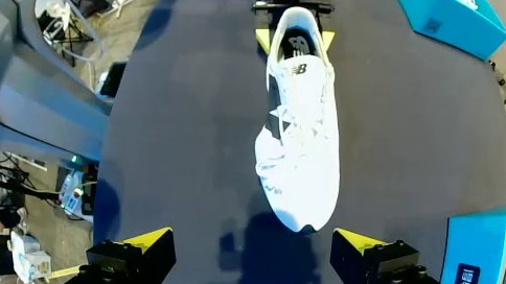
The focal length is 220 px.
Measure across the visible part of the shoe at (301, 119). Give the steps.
Actual size ≈ 8.4 cm
Endpoints: (267, 119), (336, 119)
Size in the image = 336 − 267 = 69 px
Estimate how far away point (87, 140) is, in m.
0.597
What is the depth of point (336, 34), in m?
0.362
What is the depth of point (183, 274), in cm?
28.9
